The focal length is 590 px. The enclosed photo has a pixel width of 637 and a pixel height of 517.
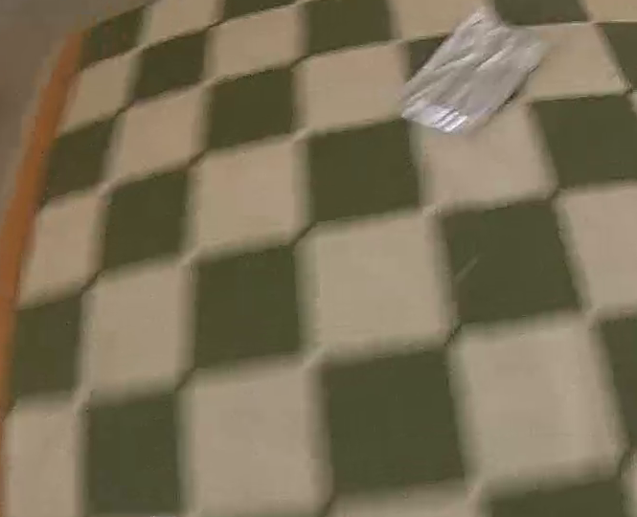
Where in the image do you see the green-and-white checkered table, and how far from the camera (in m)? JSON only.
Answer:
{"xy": [380, 374], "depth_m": 0.292}

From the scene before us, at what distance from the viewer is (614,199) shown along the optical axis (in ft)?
1.06

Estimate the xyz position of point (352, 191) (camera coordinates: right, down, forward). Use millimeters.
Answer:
(20, -42, 361)

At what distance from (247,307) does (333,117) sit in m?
0.15

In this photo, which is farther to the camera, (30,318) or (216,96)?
(216,96)

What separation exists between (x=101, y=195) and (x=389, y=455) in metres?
0.28

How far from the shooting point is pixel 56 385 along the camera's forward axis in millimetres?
332

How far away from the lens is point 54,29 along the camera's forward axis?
2.03 meters

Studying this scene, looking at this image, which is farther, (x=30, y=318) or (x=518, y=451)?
(x=30, y=318)

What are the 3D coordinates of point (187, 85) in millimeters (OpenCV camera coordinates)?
(-109, -142, 458)

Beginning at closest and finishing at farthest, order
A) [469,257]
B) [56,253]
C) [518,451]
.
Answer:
[518,451] → [469,257] → [56,253]

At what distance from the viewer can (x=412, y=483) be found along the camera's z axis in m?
0.26

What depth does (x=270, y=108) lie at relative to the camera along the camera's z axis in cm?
41.9

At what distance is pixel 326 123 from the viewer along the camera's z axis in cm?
39.9

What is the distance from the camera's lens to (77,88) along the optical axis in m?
0.50

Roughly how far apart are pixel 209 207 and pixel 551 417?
24.4 cm

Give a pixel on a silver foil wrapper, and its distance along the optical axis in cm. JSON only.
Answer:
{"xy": [475, 73], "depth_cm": 39.9}

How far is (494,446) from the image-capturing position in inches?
10.25

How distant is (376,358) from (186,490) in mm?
121
